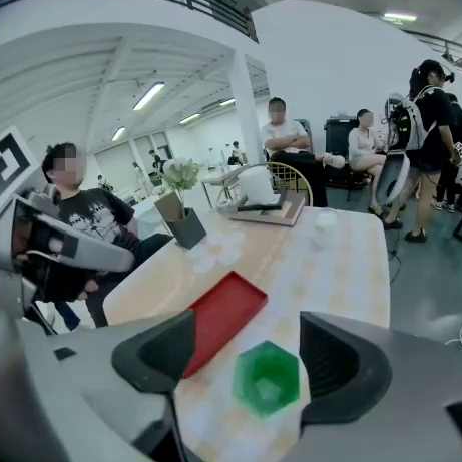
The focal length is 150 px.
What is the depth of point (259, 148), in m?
2.28
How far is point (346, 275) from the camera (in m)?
0.26
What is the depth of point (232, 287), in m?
0.30
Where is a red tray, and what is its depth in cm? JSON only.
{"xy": [222, 311], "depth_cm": 25.8}
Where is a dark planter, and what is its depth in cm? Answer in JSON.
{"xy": [189, 231], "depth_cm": 43.8}
